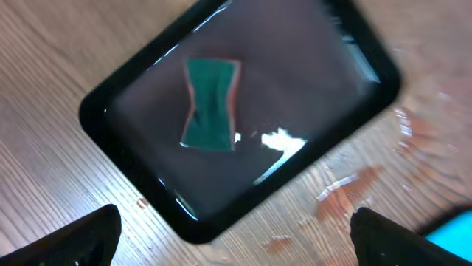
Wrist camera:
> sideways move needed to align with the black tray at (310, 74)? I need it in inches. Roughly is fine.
3 right
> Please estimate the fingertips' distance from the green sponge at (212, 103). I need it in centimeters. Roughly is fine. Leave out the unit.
15
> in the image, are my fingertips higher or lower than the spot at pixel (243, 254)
higher
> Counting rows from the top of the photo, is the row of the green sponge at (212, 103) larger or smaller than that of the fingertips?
smaller
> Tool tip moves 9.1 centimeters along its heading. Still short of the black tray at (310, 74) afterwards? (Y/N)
Y
